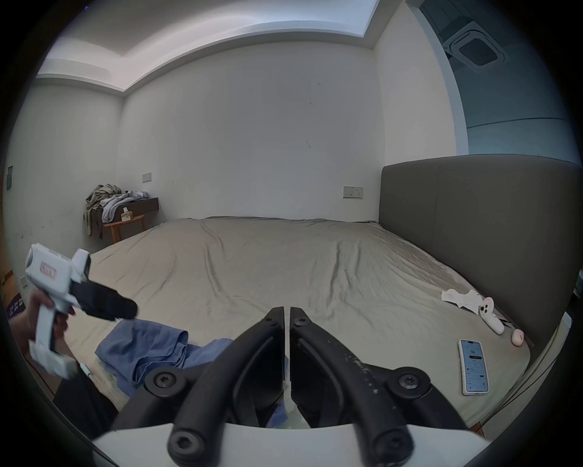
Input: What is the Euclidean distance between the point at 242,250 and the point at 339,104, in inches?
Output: 56.0
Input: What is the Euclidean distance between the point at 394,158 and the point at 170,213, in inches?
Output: 87.2
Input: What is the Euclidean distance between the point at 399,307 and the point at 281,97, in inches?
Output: 65.5
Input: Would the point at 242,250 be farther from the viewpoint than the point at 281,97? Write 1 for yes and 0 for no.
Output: 0
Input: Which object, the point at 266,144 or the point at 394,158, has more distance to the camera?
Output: point at 266,144
